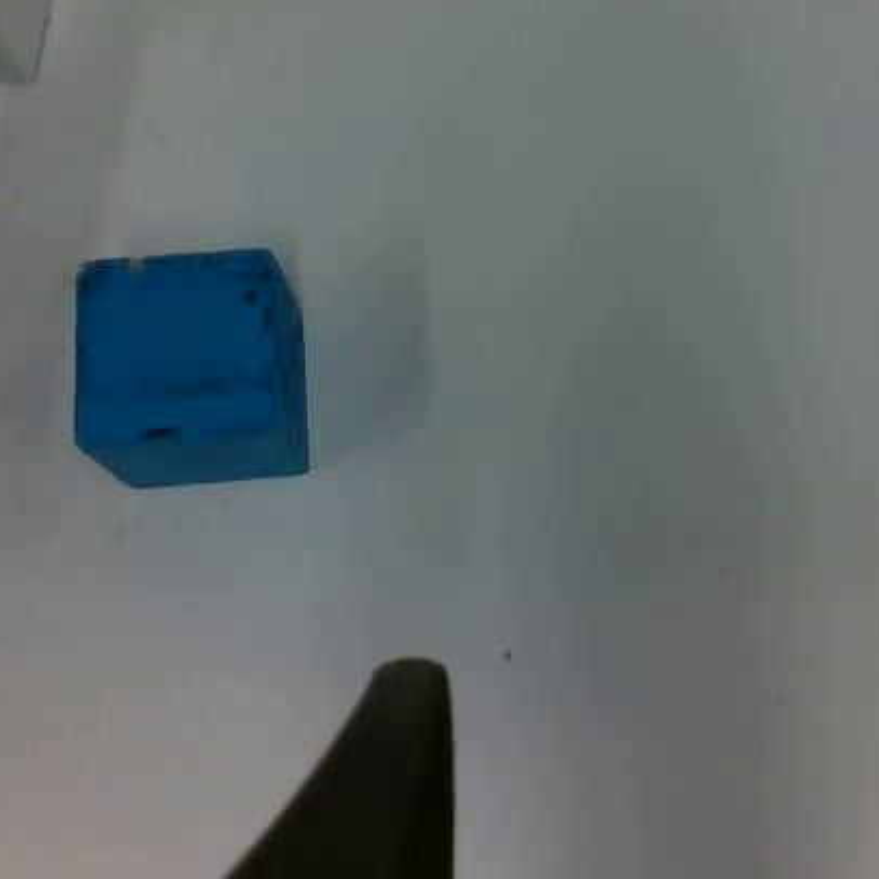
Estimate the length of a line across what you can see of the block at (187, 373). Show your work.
True span ≈ 6.4 cm
Endpoints: (180, 253), (195, 484)
Span in the image = √((195 - 180)² + (484 - 253)²) = 231 px
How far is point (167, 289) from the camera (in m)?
0.337
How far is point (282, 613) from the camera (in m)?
0.361
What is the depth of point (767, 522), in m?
0.367
